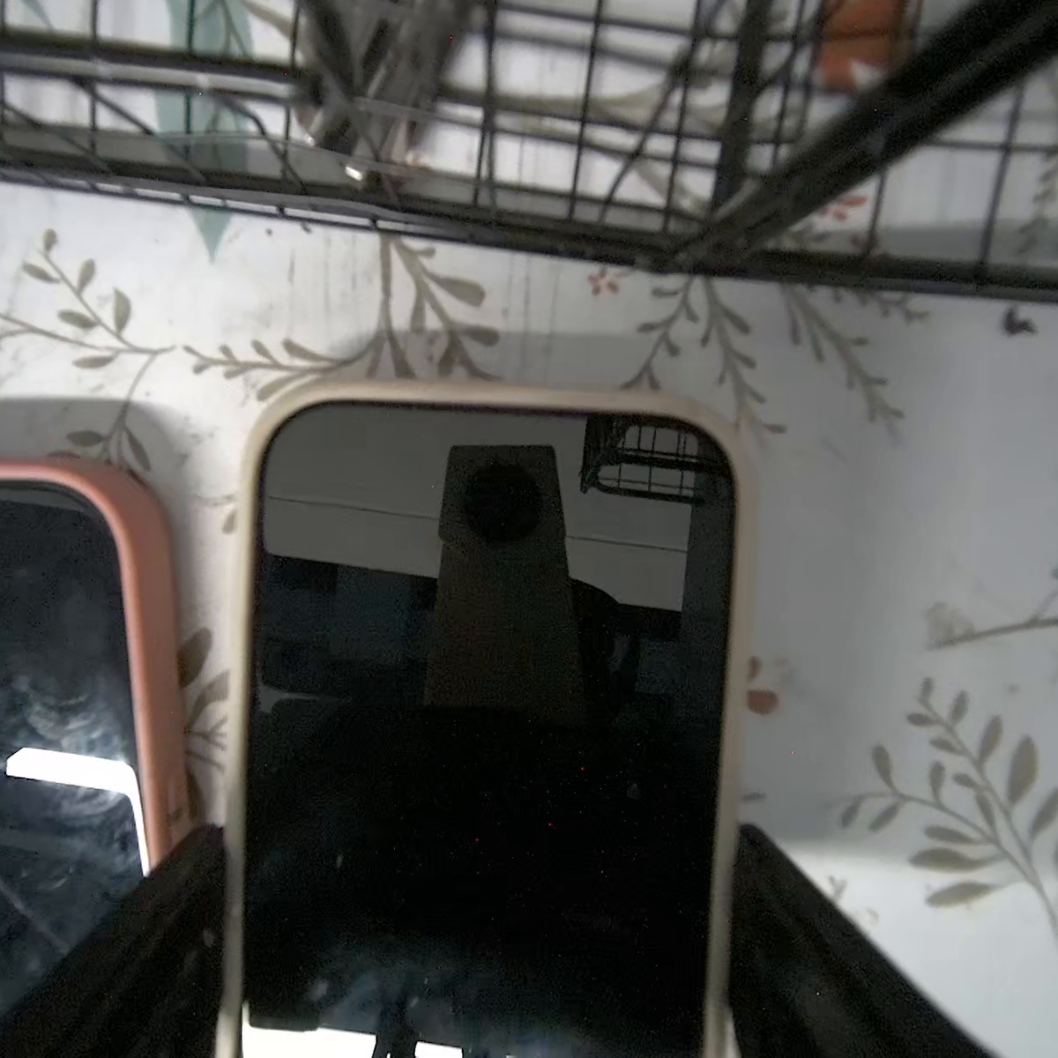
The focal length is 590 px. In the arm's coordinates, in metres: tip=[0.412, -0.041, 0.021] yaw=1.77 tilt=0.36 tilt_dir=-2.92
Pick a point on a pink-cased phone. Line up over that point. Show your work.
Pink-cased phone: pixel (104, 487)
Where the gripper would land: (491, 823)
Error right in the picture ≈ -0.059 m
Error up in the picture ≈ 0.056 m
Picture right, in the arm's axes = (cos(yaw), sin(yaw)) = (cos(1.77), sin(1.77)) = (-0.198, 0.980)
Picture up, in the arm's axes = (-sin(yaw), cos(yaw)) = (-0.980, -0.198)
Move = error right × picture right + error up × picture up = -0.059 × (-0.198, 0.980) + 0.056 × (-0.980, -0.198) = (-0.043, -0.069) m
New position = tip + move = (0.412, -0.041) + (-0.043, -0.069) = (0.369, -0.110) m
Distance to move = √((-0.043)² + (-0.069)²) = 0.081 m
Lined up before the move (within 0.02 m)? 0.081 ≥ 0.02, so no
